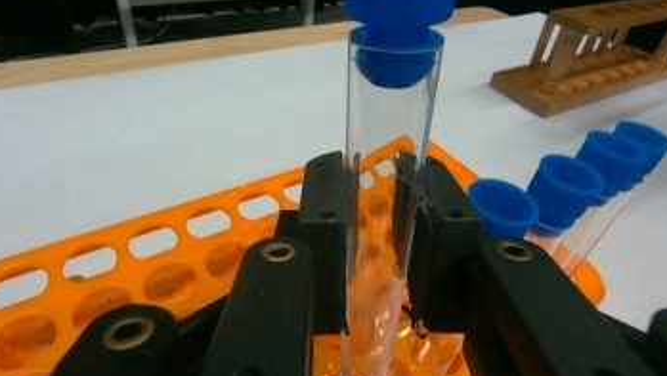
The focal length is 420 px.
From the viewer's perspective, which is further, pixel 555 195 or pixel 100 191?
pixel 100 191

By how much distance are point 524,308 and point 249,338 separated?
0.124 feet

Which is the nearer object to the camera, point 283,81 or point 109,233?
point 109,233

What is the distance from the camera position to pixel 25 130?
286mm

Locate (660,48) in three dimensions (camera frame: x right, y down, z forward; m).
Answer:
(0.371, -0.159, 0.463)

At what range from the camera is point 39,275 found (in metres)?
0.20

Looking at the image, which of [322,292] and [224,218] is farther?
[224,218]

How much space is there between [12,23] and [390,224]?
6.260ft

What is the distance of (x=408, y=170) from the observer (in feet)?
0.23

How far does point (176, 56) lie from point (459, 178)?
1.156ft

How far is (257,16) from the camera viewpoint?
2.17 metres

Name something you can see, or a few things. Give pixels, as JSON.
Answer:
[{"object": "orange rack", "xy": [167, 249]}, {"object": "clear tube", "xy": [387, 193]}]

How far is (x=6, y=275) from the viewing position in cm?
15.0

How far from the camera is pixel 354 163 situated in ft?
0.23

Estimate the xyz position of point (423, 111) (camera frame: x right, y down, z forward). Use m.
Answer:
(0.014, -0.012, 0.065)

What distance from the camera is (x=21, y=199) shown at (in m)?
0.24

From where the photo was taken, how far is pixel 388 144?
0.07 meters

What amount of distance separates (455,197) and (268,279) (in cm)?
4.0
